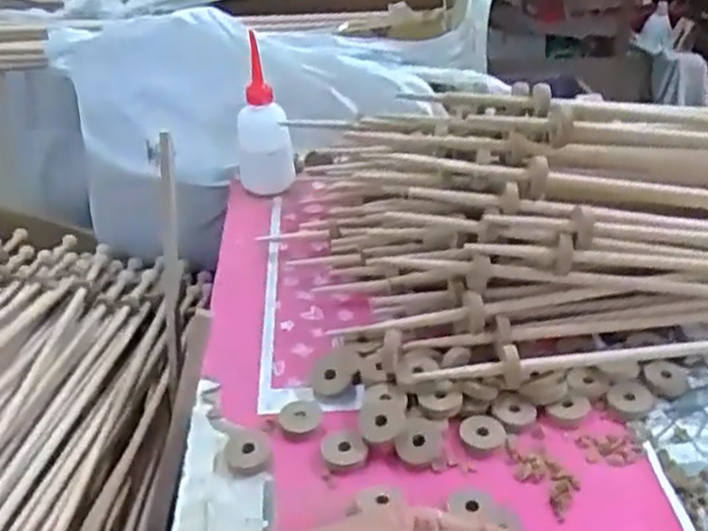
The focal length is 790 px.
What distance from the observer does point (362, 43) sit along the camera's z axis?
1100 mm

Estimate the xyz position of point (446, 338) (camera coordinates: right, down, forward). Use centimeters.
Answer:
(7.6, 5.9, 64.2)

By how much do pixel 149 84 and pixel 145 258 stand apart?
22.3cm

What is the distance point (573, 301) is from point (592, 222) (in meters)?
0.07

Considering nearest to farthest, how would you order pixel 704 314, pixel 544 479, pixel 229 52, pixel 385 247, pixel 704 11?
1. pixel 544 479
2. pixel 704 314
3. pixel 385 247
4. pixel 229 52
5. pixel 704 11

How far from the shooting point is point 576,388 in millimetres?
622

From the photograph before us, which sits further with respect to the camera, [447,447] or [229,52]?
[229,52]

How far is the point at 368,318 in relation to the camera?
0.71 metres

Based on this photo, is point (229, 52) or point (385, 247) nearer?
point (385, 247)

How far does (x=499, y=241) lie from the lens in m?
0.64

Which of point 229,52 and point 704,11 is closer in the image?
point 229,52

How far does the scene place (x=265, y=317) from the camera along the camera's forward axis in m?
0.72

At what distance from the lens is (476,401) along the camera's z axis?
0.61m

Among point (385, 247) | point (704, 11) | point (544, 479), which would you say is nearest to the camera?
point (544, 479)

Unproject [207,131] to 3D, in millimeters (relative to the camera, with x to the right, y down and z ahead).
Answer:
(-185, -169, 1029)

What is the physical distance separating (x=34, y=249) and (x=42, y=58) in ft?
0.82

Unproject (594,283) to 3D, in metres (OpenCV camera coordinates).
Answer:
(0.199, 0.015, 0.645)

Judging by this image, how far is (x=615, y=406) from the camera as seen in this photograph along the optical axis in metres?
0.61

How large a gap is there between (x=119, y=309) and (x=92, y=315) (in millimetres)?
32

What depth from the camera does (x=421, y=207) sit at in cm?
70.3

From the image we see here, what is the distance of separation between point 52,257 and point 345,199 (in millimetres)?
448

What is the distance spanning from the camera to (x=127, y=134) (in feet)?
3.34

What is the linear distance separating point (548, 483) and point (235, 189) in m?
0.52
